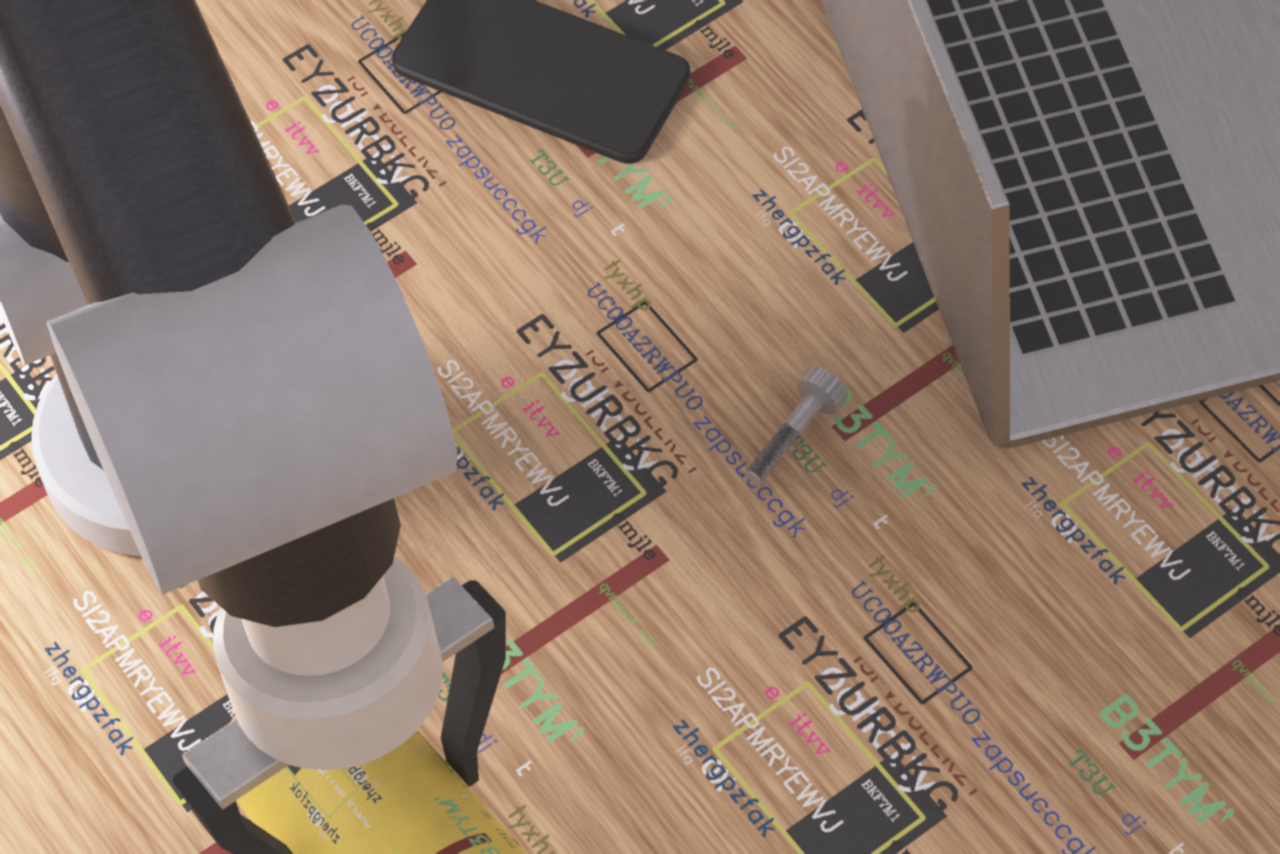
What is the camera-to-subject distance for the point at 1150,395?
146.5cm

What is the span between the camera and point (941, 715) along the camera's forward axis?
1396 millimetres

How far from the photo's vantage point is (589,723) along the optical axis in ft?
4.584

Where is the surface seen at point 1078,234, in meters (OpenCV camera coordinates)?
(0.220, -0.097, 1.511)

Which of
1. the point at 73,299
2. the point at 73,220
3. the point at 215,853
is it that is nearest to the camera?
the point at 73,220

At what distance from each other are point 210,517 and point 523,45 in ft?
2.549

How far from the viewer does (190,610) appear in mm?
1429

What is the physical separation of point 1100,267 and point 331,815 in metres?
0.612

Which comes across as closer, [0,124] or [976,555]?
[0,124]

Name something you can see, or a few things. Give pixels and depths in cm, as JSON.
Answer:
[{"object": "bolt", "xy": [815, 399], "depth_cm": 146.2}, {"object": "laptop", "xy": [1092, 189], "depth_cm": 152.5}]

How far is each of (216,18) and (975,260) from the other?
476 millimetres

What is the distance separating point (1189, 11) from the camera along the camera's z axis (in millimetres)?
1580

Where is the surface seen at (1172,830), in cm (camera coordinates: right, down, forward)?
(24.2, 18.3, 136.6)

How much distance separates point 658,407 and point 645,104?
0.177m

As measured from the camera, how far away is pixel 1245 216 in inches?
59.69

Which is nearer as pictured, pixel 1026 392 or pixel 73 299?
pixel 73 299

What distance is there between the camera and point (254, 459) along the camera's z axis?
83.7 centimetres

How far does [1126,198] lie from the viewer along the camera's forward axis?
152.2 centimetres
